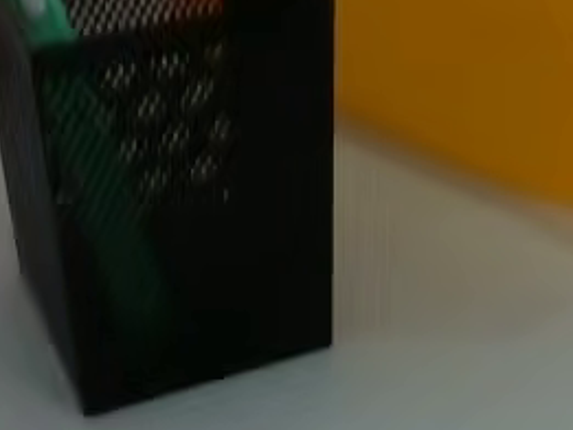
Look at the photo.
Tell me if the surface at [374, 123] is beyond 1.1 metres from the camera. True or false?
false

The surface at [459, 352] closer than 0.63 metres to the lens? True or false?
true

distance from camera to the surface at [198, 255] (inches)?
12.7 inches or so.

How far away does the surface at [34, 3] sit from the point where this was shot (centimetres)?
That's 32.0 centimetres.

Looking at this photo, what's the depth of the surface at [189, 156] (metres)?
0.306 metres or so.

